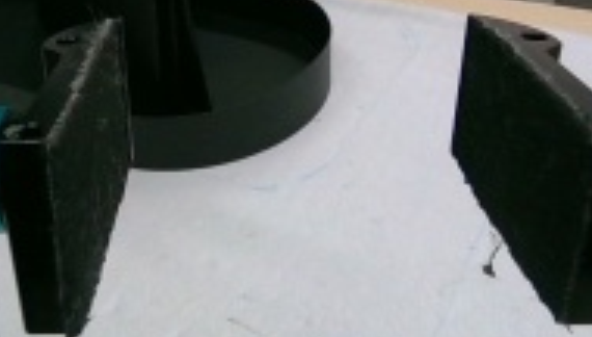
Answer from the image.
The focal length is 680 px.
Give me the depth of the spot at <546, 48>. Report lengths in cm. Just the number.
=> 10.1
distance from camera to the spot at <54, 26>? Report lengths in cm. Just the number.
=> 41.1
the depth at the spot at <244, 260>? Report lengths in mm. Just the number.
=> 265
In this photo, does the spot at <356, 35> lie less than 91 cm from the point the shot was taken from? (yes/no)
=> Yes.
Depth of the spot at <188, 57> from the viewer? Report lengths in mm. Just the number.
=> 302
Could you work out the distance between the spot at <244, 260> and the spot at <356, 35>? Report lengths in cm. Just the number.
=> 19.2
